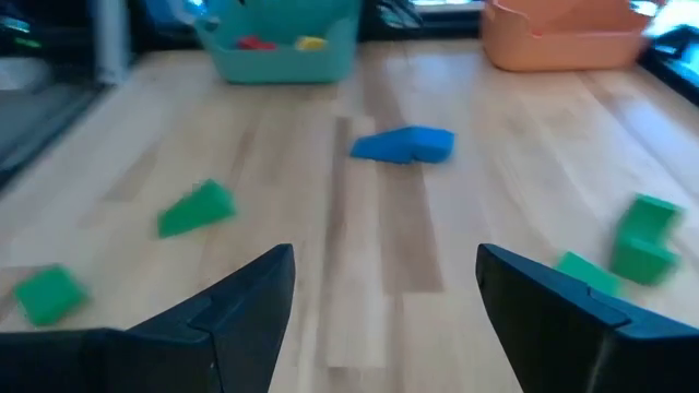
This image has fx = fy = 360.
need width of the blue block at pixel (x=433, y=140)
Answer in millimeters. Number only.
37
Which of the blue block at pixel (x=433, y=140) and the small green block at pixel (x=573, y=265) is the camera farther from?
blue block
